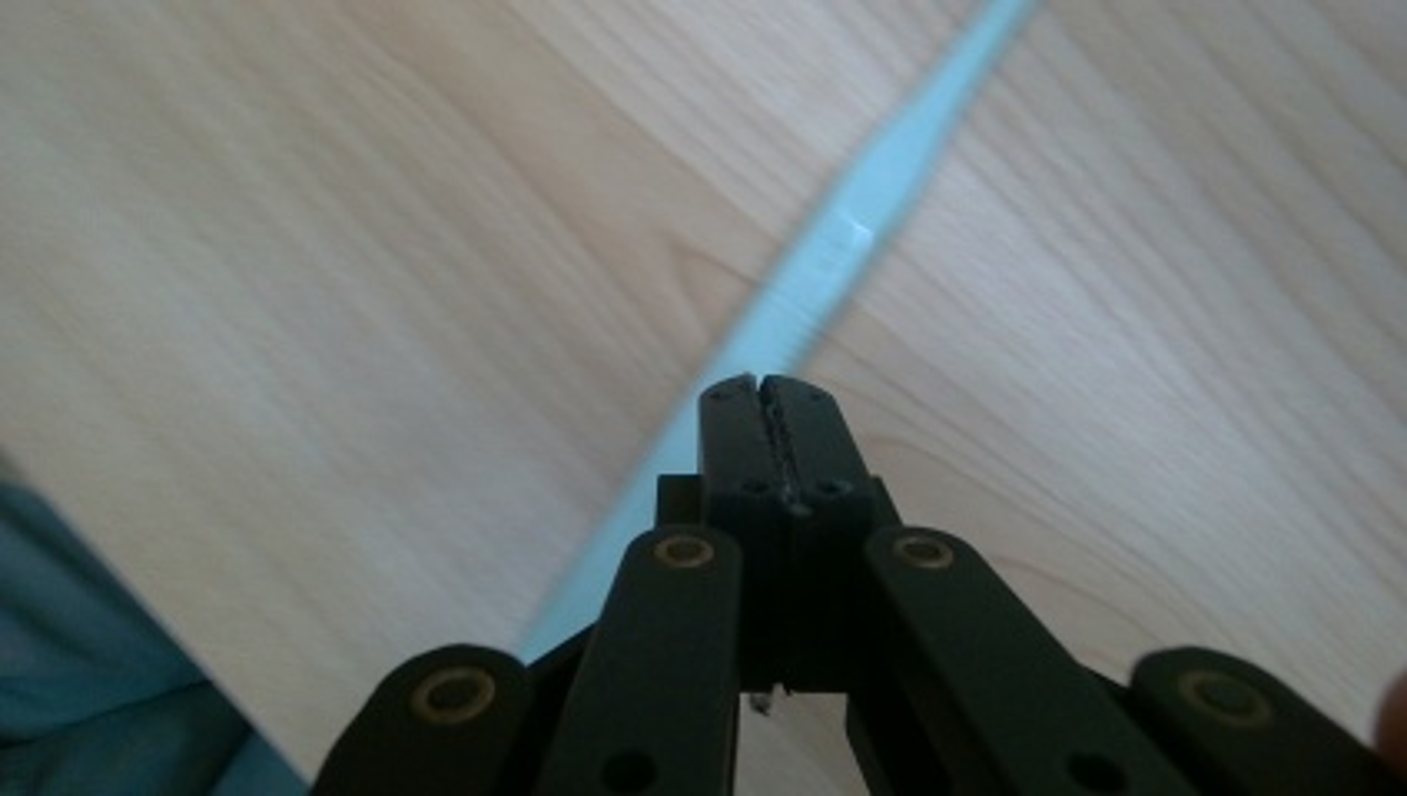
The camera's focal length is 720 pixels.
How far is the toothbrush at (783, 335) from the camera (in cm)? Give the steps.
Actual size ≈ 1.2 cm
Opposite edges: (747, 309), (804, 350)
Apparent size = √((804 - 747)² + (350 - 309)²) = 70 px
Depth = focal length · actual size / apparent size = 720 · 1.2 / 70 = 12.3 cm
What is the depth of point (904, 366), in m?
0.124
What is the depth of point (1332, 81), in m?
0.113
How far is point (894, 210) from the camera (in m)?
0.122
